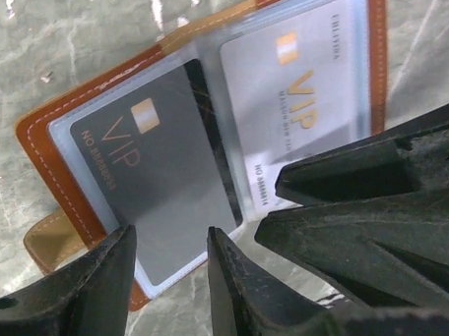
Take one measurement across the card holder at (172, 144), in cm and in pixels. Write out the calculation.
Actual size: about 17.9 cm
Edge pixels: (25, 243), (385, 41)
Apparent size = sqrt((385 - 25)^2 + (243 - 41)^2) = 413 px
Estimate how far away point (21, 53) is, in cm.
13.0
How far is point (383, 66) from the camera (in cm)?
17.5
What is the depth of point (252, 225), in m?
0.212
